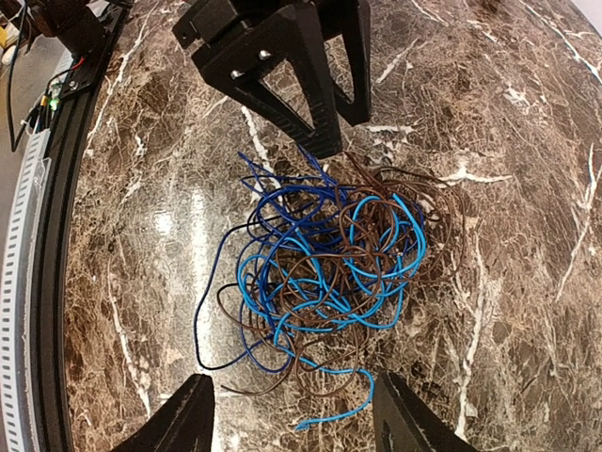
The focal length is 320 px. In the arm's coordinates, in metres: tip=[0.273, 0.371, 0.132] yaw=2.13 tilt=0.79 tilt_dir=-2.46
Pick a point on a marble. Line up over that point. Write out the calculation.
Marble: at (487, 85)
Going straight down, the gripper lands at: (316, 362)
Offset right in the picture ≈ 0.175 m
Offset up in the picture ≈ 0.230 m
Picture right, in the arm's axes = (cos(yaw), sin(yaw)) = (cos(2.13), sin(2.13)) = (-0.531, 0.848)
Picture up, in the arm's axes = (-sin(yaw), cos(yaw)) = (-0.848, -0.531)
Move = offset right × picture right + offset up × picture up = 0.175 × (-0.531, 0.848) + 0.230 × (-0.848, -0.531) = (-0.288, 0.026) m
New position = tip + move = (0.273, 0.371) + (-0.288, 0.026) = (-0.015, 0.397) m
Distance to move = √((-0.288)² + 0.026²) = 0.289 m
Lined up before the move (within 0.02 m)? 0.289 ≥ 0.02, so no
